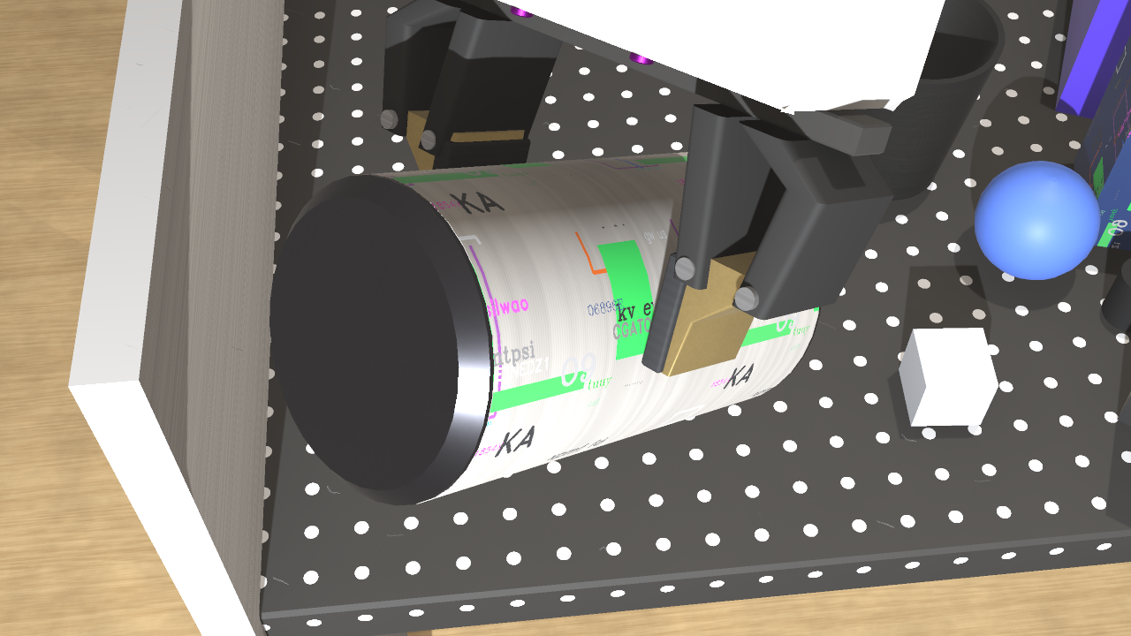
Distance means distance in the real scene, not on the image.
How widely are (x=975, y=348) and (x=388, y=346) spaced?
38.8 centimetres

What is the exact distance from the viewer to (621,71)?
2.381 feet

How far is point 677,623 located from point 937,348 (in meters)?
0.79

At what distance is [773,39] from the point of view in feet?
0.74

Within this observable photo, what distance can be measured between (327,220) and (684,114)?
0.47 metres

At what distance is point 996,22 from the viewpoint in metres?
0.61

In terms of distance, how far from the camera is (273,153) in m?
0.67

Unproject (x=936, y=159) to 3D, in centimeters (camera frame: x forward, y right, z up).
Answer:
(64.5, 18.4, 7.9)

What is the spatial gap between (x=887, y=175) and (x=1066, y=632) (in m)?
0.82

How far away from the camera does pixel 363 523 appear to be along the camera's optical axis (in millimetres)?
554

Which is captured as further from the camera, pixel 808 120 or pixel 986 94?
pixel 986 94

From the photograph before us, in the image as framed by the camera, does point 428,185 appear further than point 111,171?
No

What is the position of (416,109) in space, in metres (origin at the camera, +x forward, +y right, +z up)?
(0.310, -0.036, 0.050)

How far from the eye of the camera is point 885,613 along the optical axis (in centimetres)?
130.8

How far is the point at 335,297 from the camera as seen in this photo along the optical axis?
257 millimetres

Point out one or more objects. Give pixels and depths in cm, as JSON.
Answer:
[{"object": "can", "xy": [491, 321], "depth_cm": 23.5}]

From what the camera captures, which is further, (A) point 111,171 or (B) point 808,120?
(A) point 111,171

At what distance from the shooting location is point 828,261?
9.85 inches
